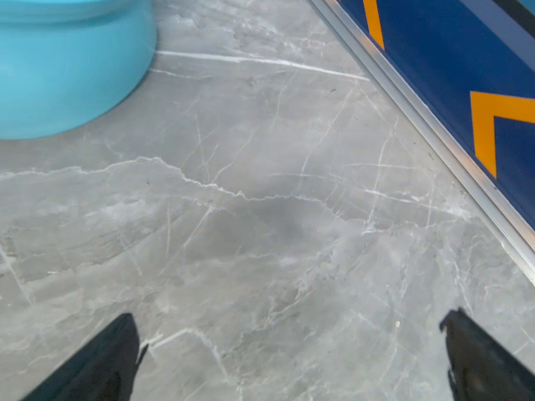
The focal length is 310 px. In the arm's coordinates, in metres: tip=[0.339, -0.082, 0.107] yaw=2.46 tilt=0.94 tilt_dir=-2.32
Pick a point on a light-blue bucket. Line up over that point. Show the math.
Light-blue bucket: at (15, 65)
Spot straight below the gripper: (277, 327)
Error right in the picture ≈ -0.137 m
Error up in the picture ≈ 0.107 m
Picture right, in the arm's axes = (cos(yaw), sin(yaw)) = (cos(2.46), sin(2.46)) = (-0.777, 0.630)
Picture up, in the arm's axes = (-sin(yaw), cos(yaw)) = (-0.630, -0.777)
Move = error right · picture right + error up · picture up = -0.137 · (-0.777, 0.630) + 0.107 · (-0.630, -0.777) = (0.039, -0.169) m
Target = tip + move = (0.339, -0.082) + (0.039, -0.169) = (0.378, -0.251) m
Distance to move = √(0.039² + (-0.169)²) = 0.173 m
Lined up to begin with (within 0.02 m)? 0.173 ≥ 0.02, so no
